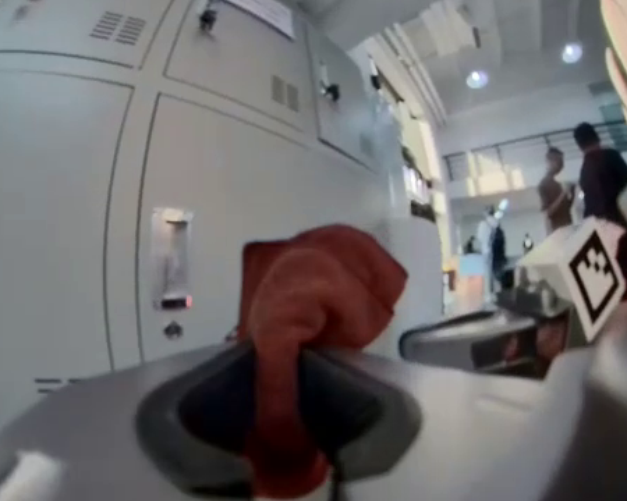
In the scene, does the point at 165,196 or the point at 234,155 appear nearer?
the point at 165,196

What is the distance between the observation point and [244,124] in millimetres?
260

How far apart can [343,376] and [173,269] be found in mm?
197

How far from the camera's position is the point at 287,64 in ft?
1.10

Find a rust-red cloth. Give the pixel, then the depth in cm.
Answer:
[304, 298], 10.1 cm

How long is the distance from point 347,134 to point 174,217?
0.44 m

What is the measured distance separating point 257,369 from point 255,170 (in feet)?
0.84

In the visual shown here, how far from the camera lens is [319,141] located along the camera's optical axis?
0.39m

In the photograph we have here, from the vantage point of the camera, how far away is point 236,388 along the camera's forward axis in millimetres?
74

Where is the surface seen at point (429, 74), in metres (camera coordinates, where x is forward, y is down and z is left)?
(3.878, -4.055, -2.964)

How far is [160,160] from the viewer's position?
17.7cm

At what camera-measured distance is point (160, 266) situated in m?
0.18

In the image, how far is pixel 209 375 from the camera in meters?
0.06

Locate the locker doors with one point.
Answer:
[34, 202]

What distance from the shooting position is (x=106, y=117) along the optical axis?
127 mm

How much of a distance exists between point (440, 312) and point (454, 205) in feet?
19.81

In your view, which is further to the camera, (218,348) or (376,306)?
(376,306)

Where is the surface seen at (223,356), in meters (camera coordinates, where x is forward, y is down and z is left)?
(0.074, 0.044, 0.034)

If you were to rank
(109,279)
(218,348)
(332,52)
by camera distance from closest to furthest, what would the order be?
(218,348) < (109,279) < (332,52)
